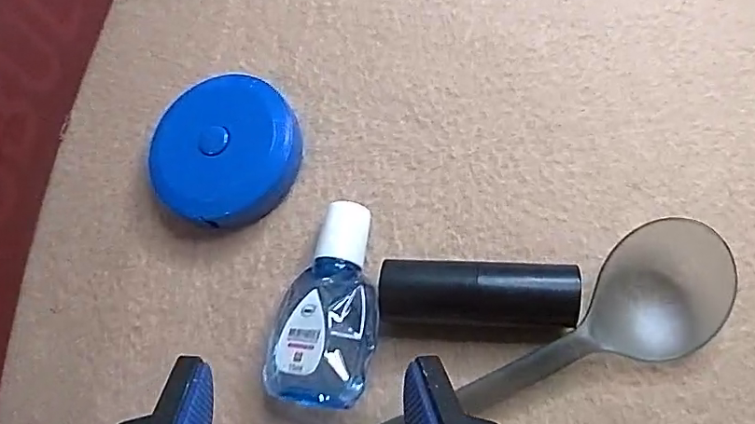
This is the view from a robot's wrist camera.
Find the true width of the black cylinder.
0.6in
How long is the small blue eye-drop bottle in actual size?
2.2in
